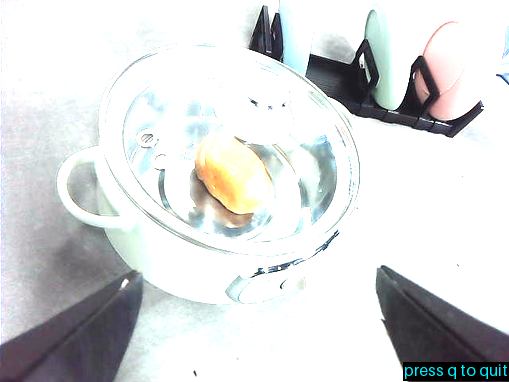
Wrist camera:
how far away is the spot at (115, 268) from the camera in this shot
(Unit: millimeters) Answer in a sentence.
From the viewpoint of this photo, the spot at (115, 268) is 370 millimetres away.
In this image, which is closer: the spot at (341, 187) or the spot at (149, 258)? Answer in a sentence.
Of the two, the spot at (341, 187) and the spot at (149, 258), the one nearest the camera is the spot at (149, 258).
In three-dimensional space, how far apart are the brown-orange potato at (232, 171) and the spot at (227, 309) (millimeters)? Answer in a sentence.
The direct distance between the brown-orange potato at (232, 171) and the spot at (227, 309) works out to 147 millimetres.
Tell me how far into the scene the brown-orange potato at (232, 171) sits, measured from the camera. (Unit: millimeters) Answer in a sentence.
In camera coordinates, the brown-orange potato at (232, 171) has a depth of 358 millimetres.
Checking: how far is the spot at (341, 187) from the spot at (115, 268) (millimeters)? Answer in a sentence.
In the real scene, the spot at (341, 187) and the spot at (115, 268) are separated by 243 millimetres, point to point.
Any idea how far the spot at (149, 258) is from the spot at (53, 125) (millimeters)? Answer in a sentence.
The straight-line distance between the spot at (149, 258) and the spot at (53, 125) is 246 millimetres.
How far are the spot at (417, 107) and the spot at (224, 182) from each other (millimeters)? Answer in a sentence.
From the spot at (417, 107) to the spot at (224, 182) it is 468 millimetres.
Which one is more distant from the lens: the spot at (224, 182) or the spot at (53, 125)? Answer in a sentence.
Given the spot at (224, 182) and the spot at (53, 125), the farther one from the lens is the spot at (53, 125).
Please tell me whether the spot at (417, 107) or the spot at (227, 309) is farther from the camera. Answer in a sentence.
Given the spot at (417, 107) and the spot at (227, 309), the farther one from the lens is the spot at (417, 107).
